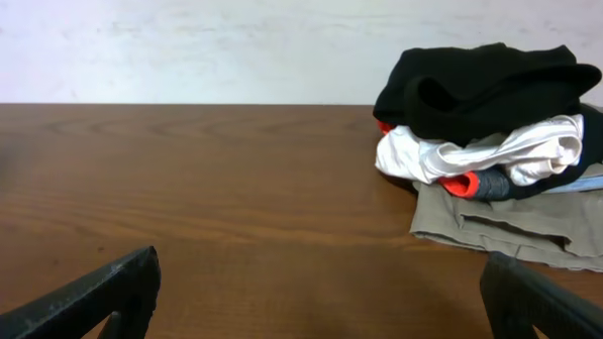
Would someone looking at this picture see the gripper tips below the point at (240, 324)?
No.
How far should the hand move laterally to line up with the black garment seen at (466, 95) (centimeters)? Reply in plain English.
Should be 13.4 cm to the right.
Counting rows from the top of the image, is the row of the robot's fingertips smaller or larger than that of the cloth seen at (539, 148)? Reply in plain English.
The row number is larger for the robot's fingertips.
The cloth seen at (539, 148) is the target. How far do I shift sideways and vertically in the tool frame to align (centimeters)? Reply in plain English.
Move 19.1 cm to the right and 4.1 cm down.
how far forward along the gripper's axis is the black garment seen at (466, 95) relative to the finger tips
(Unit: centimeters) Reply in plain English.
Around 22.8 cm to go.
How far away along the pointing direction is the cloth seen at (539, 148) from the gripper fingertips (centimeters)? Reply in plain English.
Something like 19.1 cm.
